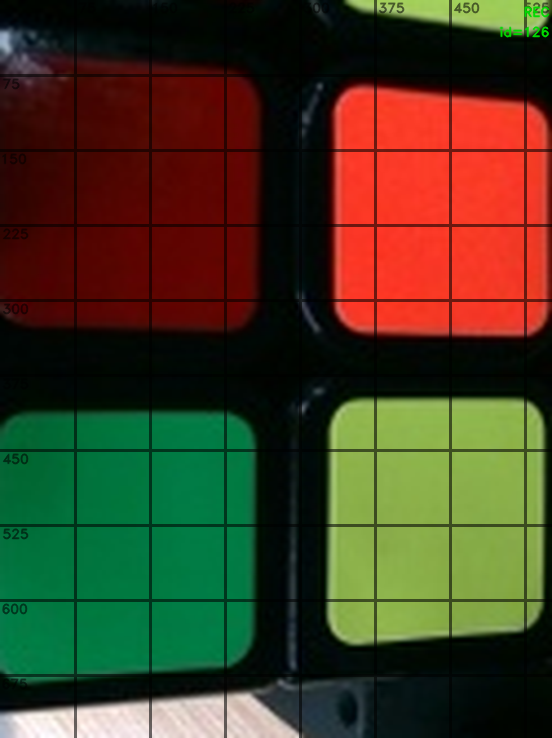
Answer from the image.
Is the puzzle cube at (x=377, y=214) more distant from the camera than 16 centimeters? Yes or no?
No

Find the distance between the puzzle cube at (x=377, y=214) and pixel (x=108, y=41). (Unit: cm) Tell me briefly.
Close to 2.1 centimeters.

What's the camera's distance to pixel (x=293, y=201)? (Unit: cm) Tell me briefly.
The depth is 6.6 centimeters.

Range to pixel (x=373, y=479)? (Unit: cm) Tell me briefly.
Estimated at 6.7 centimeters.

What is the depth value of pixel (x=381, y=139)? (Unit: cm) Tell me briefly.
Approximately 6.7 centimeters.

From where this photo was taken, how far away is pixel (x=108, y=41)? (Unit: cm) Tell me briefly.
Roughly 6.2 centimeters from the viewpoint.

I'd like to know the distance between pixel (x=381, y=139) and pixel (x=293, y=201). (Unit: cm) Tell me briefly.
0.8 centimeters

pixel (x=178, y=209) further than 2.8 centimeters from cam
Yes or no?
Yes

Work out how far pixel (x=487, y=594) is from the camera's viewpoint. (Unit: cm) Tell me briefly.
Its depth is about 7.0 centimeters.

